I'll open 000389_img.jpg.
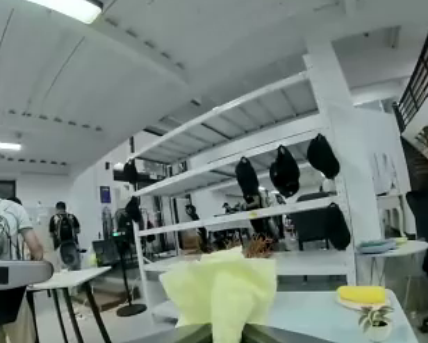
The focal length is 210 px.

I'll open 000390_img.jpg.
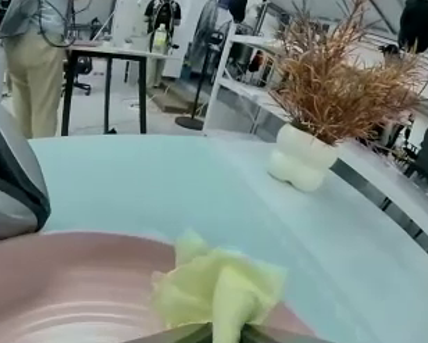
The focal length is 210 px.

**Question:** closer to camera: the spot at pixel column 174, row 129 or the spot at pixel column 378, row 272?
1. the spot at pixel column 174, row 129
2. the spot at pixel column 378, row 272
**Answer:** 2.

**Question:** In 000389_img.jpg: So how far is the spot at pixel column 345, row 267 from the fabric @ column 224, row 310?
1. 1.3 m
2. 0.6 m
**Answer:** 1.

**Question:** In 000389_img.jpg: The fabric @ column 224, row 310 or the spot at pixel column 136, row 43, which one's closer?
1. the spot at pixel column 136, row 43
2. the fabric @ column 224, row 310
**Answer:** 2.

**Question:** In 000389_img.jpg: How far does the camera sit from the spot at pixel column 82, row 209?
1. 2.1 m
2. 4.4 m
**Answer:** 2.

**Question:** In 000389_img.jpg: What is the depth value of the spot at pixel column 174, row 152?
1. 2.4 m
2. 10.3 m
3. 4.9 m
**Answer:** 1.

